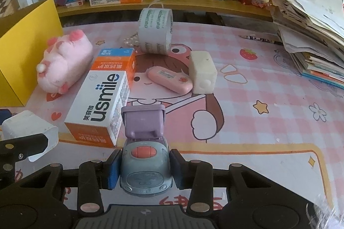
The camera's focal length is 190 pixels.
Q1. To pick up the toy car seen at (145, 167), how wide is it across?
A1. 3.2cm

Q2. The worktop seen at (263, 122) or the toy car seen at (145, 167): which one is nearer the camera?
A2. The toy car

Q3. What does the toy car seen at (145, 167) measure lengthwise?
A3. 6.5cm

